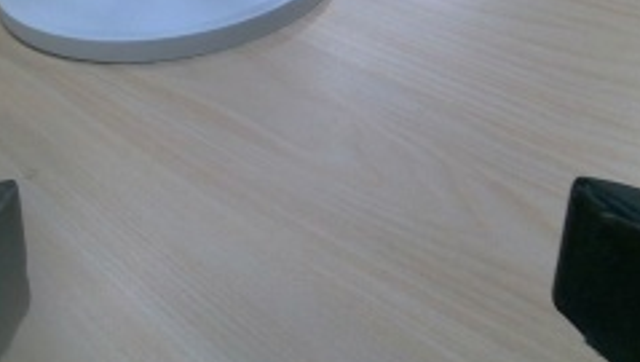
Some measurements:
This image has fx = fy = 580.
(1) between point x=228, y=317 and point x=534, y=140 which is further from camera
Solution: point x=534, y=140
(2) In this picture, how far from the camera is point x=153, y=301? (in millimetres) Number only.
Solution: 180
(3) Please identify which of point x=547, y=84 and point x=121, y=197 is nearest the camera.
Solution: point x=121, y=197
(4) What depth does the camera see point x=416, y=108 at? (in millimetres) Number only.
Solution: 248
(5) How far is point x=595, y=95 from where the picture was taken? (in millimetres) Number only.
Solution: 255
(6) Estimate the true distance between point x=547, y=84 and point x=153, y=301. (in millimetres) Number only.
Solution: 186
